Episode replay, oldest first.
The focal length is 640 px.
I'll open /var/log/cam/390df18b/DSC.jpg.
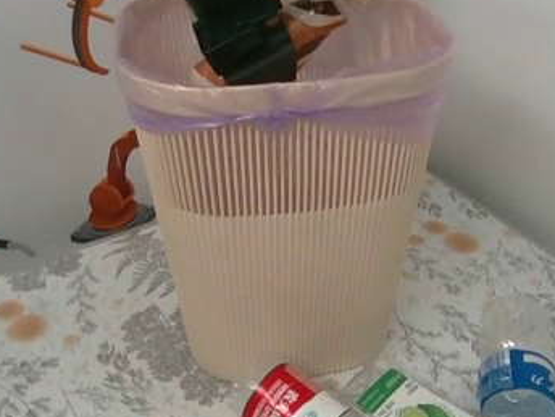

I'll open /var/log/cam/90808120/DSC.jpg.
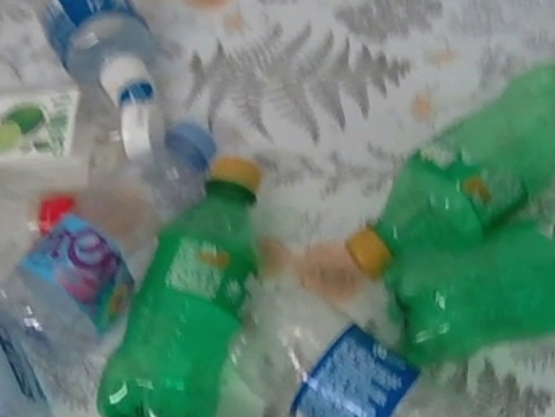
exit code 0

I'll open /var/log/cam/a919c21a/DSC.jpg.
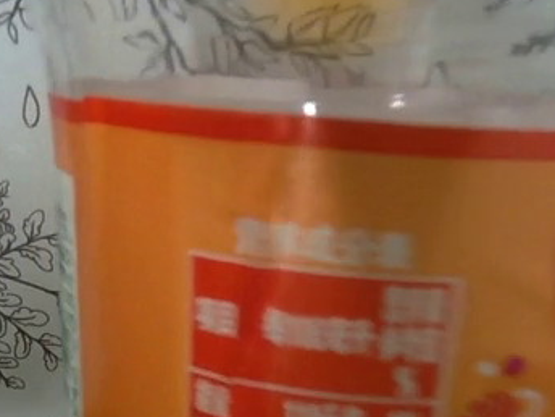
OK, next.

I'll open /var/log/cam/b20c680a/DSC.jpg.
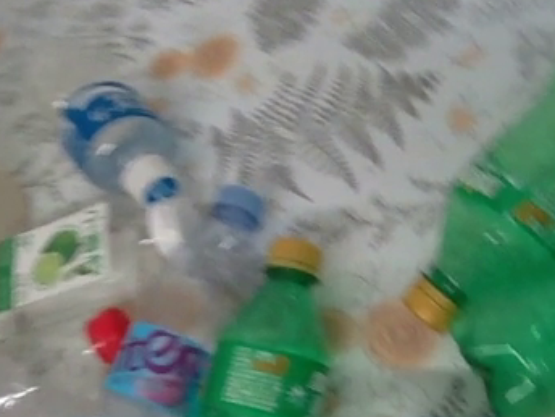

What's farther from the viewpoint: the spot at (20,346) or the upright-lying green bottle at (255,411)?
the spot at (20,346)

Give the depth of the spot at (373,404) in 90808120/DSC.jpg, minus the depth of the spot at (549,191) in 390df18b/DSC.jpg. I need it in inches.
-19.5 inches

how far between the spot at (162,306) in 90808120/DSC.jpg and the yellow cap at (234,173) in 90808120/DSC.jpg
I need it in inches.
3.6 inches

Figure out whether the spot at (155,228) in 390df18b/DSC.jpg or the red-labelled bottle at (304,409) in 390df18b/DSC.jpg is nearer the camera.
the red-labelled bottle at (304,409) in 390df18b/DSC.jpg

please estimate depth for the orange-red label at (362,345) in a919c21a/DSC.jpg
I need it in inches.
2.0 inches

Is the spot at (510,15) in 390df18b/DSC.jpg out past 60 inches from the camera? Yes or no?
no

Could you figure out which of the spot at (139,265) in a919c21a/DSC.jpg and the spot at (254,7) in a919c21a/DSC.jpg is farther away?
the spot at (254,7) in a919c21a/DSC.jpg

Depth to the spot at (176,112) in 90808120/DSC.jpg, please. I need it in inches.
17.5 inches

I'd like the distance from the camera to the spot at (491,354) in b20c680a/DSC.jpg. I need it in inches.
10.6 inches

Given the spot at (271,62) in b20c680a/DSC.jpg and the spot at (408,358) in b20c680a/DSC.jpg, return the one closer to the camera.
the spot at (408,358) in b20c680a/DSC.jpg

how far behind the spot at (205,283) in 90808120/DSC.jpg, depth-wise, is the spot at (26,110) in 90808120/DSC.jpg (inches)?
3.5 inches

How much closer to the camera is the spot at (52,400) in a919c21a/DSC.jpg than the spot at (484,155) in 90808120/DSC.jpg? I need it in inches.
9.1 inches

